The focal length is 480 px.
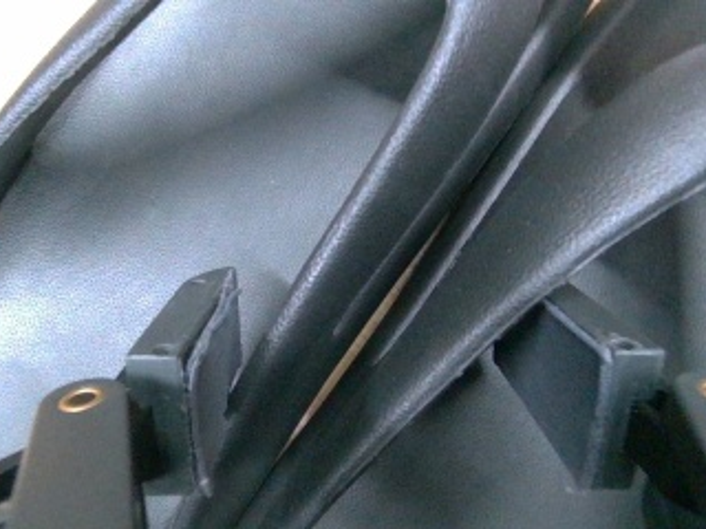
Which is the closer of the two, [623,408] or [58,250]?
[623,408]

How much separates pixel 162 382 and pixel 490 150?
96mm

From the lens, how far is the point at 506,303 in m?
0.074

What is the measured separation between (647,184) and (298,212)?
0.270 feet

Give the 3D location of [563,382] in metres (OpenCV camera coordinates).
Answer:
(0.034, 0.019, 0.079)

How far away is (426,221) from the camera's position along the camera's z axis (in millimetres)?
116

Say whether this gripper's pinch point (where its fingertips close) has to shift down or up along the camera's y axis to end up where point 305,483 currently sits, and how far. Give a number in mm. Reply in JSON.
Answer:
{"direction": "down", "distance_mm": 43}

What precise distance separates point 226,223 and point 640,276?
11.3 centimetres

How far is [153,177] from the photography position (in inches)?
5.26

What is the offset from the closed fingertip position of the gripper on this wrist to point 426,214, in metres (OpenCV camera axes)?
(0.015, -0.018, 0.002)

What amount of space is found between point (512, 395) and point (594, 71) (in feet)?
0.286

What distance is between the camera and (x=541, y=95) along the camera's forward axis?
0.126 metres

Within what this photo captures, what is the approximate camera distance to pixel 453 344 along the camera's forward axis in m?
0.092

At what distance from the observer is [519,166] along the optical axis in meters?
0.123

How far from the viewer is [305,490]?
4.19 inches

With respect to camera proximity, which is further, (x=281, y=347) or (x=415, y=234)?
(x=415, y=234)

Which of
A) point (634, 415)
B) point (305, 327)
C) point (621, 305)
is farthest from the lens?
point (621, 305)

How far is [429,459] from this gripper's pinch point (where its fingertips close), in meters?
0.052

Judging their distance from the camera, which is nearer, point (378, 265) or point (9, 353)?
point (378, 265)

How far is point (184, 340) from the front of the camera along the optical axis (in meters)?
0.068

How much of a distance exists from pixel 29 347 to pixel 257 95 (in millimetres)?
97

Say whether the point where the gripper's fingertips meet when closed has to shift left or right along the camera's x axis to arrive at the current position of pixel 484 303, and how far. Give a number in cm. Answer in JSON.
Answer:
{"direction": "right", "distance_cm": 1.9}

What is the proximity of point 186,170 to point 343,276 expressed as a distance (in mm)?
61

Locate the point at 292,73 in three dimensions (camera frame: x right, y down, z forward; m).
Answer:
(-0.017, -0.052, 0.130)

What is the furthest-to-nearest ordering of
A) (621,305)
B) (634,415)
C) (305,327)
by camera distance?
(621,305), (305,327), (634,415)

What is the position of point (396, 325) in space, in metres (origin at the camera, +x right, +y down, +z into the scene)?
(0.010, 0.014, 0.115)

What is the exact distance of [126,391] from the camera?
63mm
